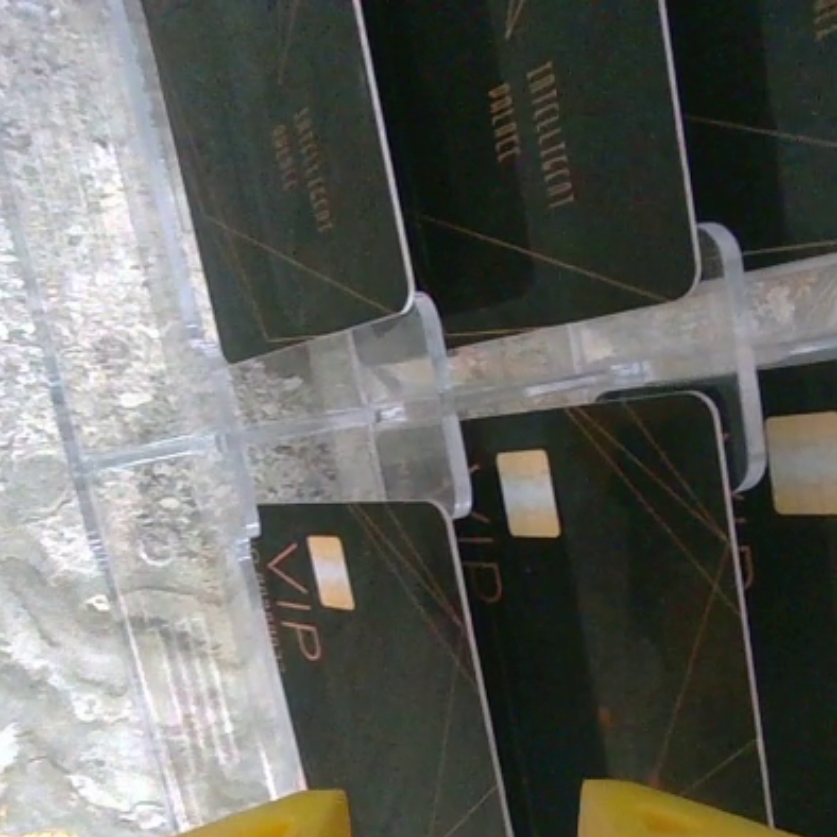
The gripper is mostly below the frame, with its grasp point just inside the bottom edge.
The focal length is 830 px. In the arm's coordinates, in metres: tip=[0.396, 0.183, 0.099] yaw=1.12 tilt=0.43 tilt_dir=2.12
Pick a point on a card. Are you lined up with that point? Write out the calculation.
Card: at (362, 593)
Going straight down, the gripper lands at: (437, 773)
Offset right in the image ≈ -0.008 m
Offset up in the image ≈ 0.023 m
Image right, in the arm's axes = (cos(yaw), sin(yaw)) = (cos(1.12), sin(1.12)) = (0.436, 0.900)
Image up, in the arm's axes = (-sin(yaw), cos(yaw)) = (-0.900, 0.436)
Move = offset right * image right + offset up * image up = -0.008 * (0.436, 0.900) + 0.023 * (-0.900, 0.436) = (-0.024, 0.003) m
New position = tip + move = (0.396, 0.183) + (-0.024, 0.003) = (0.372, 0.186) m
Distance to move = sqrt((-0.024)^2 + 0.003^2) = 0.024 m
Lined up (within 0.02 m)? 0.024 >= 0.02, so no
